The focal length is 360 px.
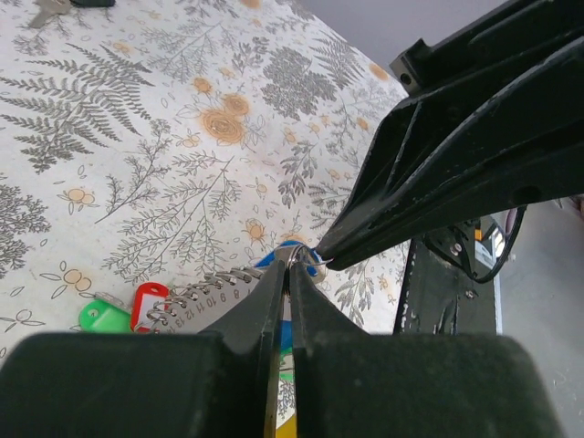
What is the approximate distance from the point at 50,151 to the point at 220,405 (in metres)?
0.276

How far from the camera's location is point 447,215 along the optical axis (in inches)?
5.18

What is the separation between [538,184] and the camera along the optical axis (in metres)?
0.118

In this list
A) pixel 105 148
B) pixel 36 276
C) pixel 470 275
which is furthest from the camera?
pixel 470 275

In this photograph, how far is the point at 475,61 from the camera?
129mm

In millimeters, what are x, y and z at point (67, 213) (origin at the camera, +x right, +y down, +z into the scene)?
(-150, -7, 233)

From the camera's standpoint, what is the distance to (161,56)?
0.357 metres

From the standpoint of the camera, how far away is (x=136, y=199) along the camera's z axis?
0.858 feet

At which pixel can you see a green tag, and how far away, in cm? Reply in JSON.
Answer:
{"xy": [103, 318], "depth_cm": 21.0}

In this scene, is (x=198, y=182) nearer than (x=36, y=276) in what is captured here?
No

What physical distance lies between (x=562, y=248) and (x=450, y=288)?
334 mm

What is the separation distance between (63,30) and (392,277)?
38.0 centimetres

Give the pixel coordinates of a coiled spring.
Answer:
(197, 294)

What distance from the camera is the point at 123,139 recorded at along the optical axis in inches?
11.17

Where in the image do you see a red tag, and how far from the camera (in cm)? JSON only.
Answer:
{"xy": [148, 300], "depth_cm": 21.9}

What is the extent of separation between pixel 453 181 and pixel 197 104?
28.7 cm

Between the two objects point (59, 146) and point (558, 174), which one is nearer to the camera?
point (558, 174)

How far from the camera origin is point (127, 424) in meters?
0.029

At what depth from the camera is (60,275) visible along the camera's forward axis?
0.212 meters

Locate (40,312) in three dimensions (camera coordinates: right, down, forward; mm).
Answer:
(-142, 50, 197)
